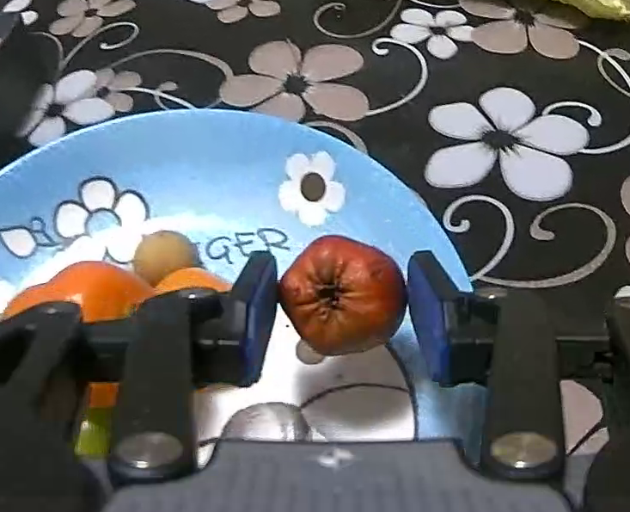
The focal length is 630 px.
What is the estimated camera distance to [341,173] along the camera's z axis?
0.750 ft

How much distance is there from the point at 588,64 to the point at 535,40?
3.2 cm

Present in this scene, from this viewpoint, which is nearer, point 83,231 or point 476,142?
point 83,231

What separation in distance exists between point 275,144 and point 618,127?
0.158 meters

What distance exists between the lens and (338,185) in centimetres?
23.0

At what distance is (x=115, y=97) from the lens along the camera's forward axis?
302 mm

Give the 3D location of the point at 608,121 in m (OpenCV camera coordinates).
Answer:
(0.136, -0.057, 0.269)

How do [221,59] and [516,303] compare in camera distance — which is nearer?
[516,303]

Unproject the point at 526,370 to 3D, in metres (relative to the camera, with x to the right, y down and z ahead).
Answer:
(0.026, 0.015, 0.078)

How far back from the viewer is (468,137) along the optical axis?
0.273 meters

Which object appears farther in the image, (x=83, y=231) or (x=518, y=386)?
(x=83, y=231)

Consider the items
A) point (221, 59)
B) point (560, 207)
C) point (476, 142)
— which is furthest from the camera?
point (221, 59)

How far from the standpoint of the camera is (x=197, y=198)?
24.9 cm

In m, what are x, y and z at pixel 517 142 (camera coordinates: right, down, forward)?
(0.089, -0.048, 0.268)

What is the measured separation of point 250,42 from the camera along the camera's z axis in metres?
0.324

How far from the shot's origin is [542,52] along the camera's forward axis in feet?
0.988

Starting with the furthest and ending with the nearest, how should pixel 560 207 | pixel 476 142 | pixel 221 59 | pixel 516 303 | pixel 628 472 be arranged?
pixel 221 59
pixel 476 142
pixel 560 207
pixel 516 303
pixel 628 472

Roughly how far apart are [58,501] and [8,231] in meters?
0.211

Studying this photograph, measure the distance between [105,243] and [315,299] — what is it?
136mm

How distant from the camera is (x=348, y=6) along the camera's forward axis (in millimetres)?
335

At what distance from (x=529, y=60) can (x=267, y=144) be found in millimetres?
148

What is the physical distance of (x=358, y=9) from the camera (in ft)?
1.093

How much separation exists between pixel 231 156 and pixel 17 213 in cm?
9.1
